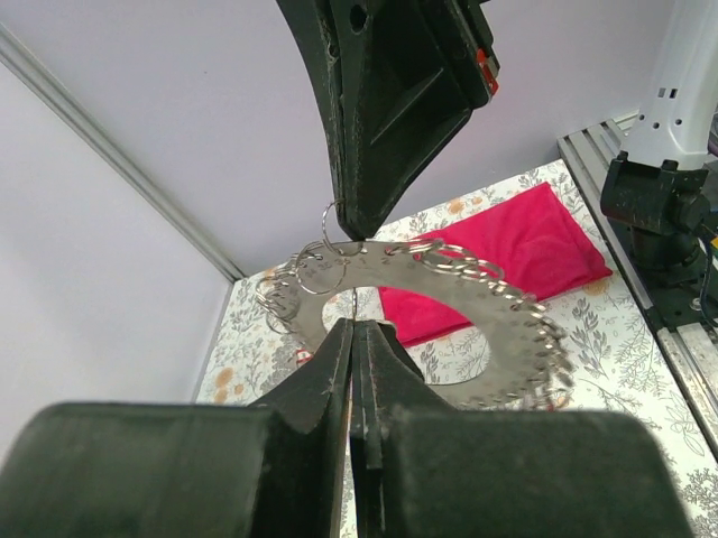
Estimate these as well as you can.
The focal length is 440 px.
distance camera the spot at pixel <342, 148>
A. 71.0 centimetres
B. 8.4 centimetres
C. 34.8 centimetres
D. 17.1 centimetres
D
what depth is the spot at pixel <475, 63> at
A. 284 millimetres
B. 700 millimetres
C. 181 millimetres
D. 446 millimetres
C
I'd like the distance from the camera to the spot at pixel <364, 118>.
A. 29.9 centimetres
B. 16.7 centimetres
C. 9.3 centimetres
B
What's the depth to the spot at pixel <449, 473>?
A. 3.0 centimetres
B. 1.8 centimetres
A
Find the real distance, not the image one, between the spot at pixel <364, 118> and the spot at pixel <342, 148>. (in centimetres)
1.4 centimetres
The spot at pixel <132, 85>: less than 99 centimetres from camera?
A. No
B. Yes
B
